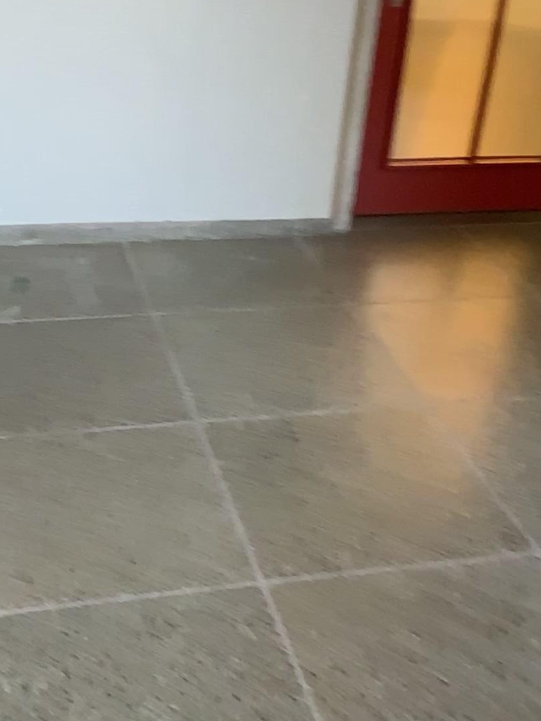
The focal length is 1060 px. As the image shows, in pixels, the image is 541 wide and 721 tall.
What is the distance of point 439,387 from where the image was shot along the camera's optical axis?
3214mm

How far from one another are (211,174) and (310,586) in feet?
6.74

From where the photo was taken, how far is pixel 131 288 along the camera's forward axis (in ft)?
11.9

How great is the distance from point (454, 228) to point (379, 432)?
5.48 feet

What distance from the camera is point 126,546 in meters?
2.43

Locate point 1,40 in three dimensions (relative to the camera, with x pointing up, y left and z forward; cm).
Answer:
(109, 92, 355)

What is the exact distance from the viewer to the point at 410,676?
2.16 m

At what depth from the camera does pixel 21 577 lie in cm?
230

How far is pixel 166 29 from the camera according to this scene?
3.68 m

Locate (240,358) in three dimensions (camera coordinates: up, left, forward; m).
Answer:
(0.01, 0.09, 3.27)

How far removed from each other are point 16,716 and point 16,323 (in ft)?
5.33

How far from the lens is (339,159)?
4.08 m

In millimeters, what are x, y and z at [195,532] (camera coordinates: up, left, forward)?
(-405, 177, 2499)

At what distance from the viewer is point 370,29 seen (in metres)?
3.89

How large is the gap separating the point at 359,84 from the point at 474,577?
216 cm

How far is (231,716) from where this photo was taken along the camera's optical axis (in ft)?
6.66
